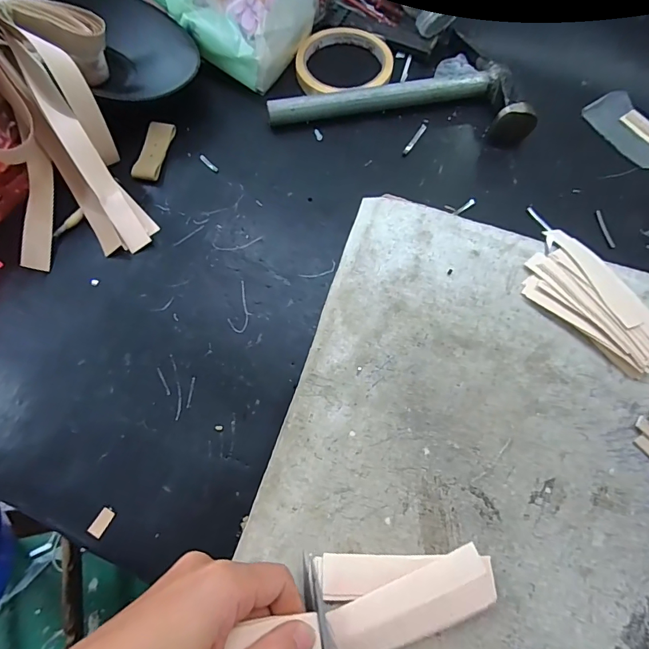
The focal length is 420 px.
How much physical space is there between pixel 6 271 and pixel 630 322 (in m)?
0.46

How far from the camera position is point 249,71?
38.3 centimetres

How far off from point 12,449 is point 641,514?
39.5 centimetres

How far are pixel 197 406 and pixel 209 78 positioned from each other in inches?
12.32

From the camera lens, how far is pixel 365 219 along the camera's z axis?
0.32 metres

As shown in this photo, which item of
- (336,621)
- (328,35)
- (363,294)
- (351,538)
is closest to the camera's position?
(336,621)

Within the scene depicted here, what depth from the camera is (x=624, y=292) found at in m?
0.29

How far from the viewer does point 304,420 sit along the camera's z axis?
0.26m

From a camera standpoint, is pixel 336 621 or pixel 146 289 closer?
pixel 336 621

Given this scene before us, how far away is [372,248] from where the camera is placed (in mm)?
308

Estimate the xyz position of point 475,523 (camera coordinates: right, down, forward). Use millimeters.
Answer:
(88, 116, 242)

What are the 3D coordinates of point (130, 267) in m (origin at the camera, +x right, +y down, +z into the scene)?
(-0.154, -0.045, 0.331)

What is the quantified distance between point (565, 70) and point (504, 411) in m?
0.36

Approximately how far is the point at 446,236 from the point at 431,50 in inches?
8.85

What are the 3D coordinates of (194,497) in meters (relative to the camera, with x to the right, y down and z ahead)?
(-0.082, 0.110, 0.265)

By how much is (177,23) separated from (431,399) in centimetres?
39.9

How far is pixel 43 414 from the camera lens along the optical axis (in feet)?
0.93

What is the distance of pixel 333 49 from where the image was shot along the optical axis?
16.77 inches

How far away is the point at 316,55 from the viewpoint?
41.9 cm

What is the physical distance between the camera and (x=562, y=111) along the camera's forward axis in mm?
396

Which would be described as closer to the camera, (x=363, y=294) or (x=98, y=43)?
(x=363, y=294)

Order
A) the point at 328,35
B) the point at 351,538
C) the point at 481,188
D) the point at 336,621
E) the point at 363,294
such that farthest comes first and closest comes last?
the point at 328,35
the point at 481,188
the point at 363,294
the point at 351,538
the point at 336,621

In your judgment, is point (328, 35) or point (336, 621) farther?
point (328, 35)
